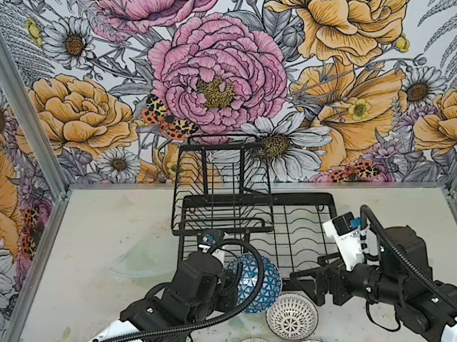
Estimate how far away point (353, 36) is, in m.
0.939
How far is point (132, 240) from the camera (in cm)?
112.0
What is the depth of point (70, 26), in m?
0.915
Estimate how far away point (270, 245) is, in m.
1.074
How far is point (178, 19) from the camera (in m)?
0.909
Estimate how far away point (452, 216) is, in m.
1.179
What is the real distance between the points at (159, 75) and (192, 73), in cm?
8.0
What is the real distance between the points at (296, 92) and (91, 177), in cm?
65.9
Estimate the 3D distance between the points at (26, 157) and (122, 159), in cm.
25.0
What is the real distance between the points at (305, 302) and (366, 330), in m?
0.158
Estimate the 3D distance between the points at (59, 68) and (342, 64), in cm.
67.6
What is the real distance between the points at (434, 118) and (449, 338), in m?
0.749
